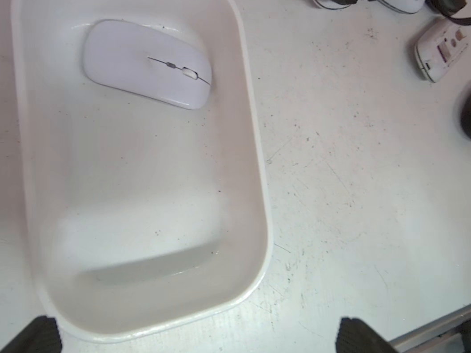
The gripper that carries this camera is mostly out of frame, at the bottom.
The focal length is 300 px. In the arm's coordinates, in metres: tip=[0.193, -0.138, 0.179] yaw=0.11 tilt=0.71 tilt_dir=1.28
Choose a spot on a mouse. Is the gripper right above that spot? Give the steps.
Mouse: pixel (145, 63)
Spot straight below the gripper: (144, 266)
Gap right in the image ≈ -0.009 m
Gap up in the image ≈ 0.157 m
Image right, in the arm's axes = (cos(yaw), sin(yaw)) = (cos(0.11), sin(0.11)) = (0.994, 0.110)
Image up, in the arm's axes = (-sin(yaw), cos(yaw)) = (-0.110, 0.994)
Move = gap right × image right + gap up × image up = -0.009 × (0.994, 0.110) + 0.157 × (-0.110, 0.994) = (-0.026, 0.155) m
Goal = tip + move = (0.193, -0.138) + (-0.026, 0.155) = (0.167, 0.017) m
Length of the move = √((-0.026)² + 0.155²) = 0.157 m
Lined up (within 0.02 m)? 0.157 ≥ 0.02, so no
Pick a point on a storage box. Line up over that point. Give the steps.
Storage box: pixel (253, 164)
Spot straight below the gripper: (144, 266)
Gap right in the image ≈ 0.075 m
Gap up in the image ≈ 0.076 m
Image right, in the arm's axes = (cos(yaw), sin(yaw)) = (cos(0.11), sin(0.11)) = (0.994, 0.110)
Image up, in the arm's axes = (-sin(yaw), cos(yaw)) = (-0.110, 0.994)
Move = gap right × image right + gap up × image up = 0.075 × (0.994, 0.110) + 0.076 × (-0.110, 0.994) = (0.066, 0.084) m
Goal = tip + move = (0.193, -0.138) + (0.066, 0.084) = (0.259, -0.054) m
Length of the move = √(0.066² + 0.084²) = 0.107 m
Lined up to begin with (within 0.02 m)? 0.107 ≥ 0.02, so no
